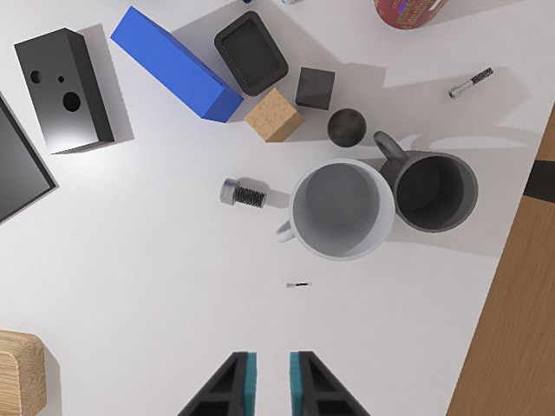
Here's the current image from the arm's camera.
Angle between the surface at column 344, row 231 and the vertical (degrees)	4°
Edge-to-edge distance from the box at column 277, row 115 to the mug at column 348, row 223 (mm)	43 mm
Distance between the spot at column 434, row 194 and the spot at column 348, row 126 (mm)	133 mm
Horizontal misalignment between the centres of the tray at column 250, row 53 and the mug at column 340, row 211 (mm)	189 mm
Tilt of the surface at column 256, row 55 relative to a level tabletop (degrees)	0°
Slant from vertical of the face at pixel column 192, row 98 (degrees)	90°
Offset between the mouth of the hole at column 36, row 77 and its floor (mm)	7 mm
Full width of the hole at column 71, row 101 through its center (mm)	23 mm
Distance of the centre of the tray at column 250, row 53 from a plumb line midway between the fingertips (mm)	175 mm
